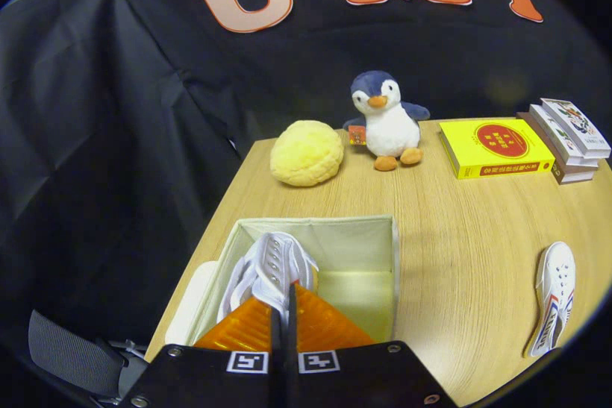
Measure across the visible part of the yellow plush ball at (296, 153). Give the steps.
Real size ≈ 15.1 cm
Opposite edges: (270, 153), (344, 153)
Size in the image = 344 − 270 = 74 px
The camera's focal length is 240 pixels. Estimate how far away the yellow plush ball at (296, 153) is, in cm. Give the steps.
Distance = focal length × real size / size in the image = 240 × 15.1 / 74 = 49.0 cm
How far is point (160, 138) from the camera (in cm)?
83.8
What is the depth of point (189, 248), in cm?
100.8
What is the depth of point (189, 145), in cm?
91.0
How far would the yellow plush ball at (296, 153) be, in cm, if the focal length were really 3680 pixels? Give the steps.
Distance = focal length × real size / size in the image = 3680 × 15.1 / 74 = 750.9 cm
